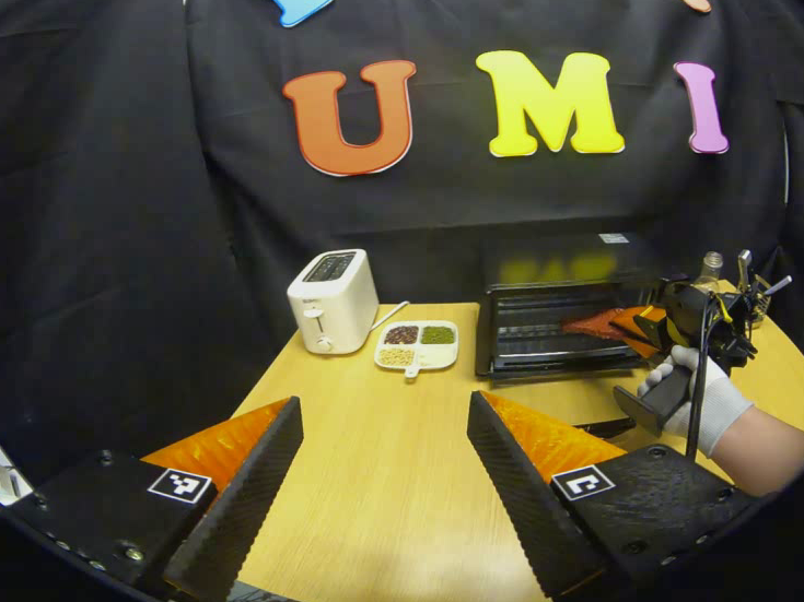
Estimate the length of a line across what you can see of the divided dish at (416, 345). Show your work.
True size ≈ 15.0 cm
Edges: (374, 351), (457, 348)
Size in pixels = √((457 - 374)² + (351 - 348)²) = 83 px
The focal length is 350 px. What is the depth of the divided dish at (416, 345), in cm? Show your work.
Depth = focal length · true size / size in pixels = 350 · 15.0 / 83 = 63.3 cm
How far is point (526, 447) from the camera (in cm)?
9.2
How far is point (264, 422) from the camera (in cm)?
11.5
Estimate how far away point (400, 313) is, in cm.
77.2
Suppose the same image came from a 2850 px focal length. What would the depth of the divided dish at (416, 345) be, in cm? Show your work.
Depth = focal length · true size / size in pixels = 2850 · 15.0 / 83 = 515.1 cm
